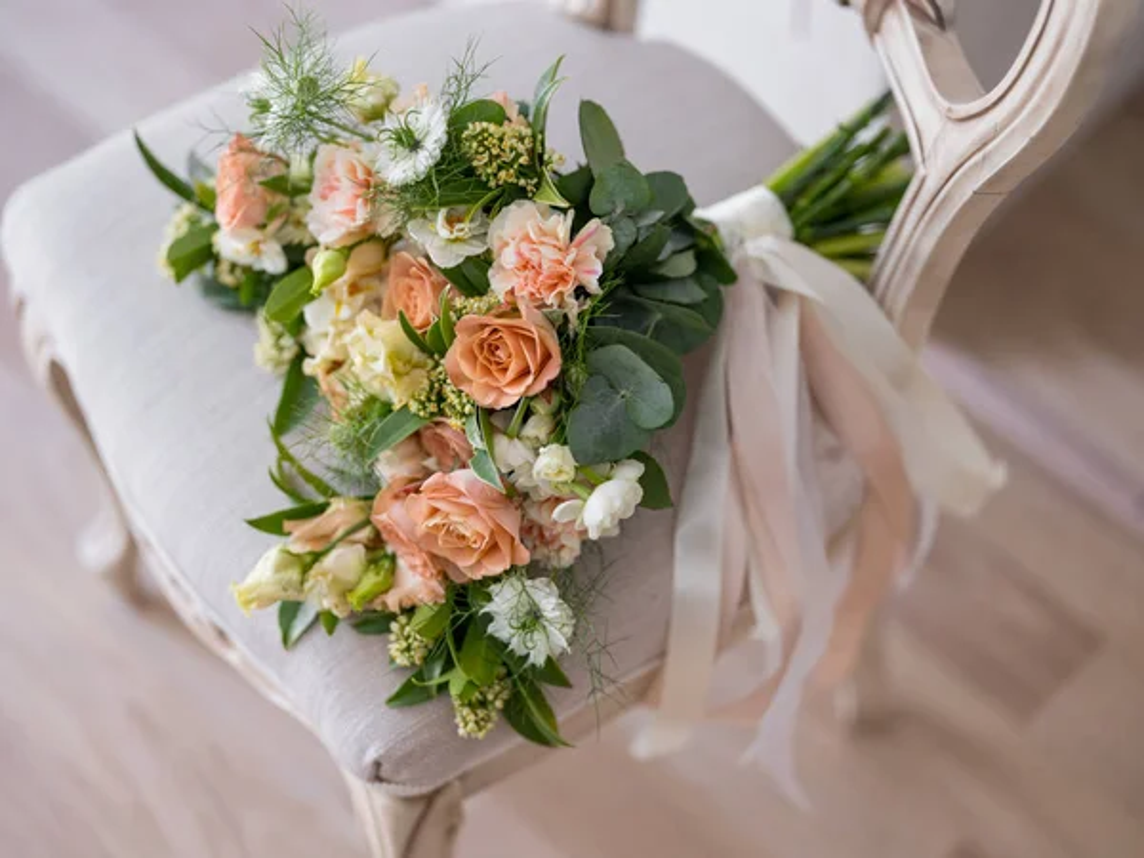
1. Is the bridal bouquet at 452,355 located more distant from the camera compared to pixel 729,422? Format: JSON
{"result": false}
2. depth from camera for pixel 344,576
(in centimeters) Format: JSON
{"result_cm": 94.8}
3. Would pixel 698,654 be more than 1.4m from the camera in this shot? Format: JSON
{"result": false}
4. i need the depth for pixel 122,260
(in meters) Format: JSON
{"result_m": 1.095}
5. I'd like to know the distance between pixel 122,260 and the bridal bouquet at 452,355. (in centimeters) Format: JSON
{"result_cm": 30.8}
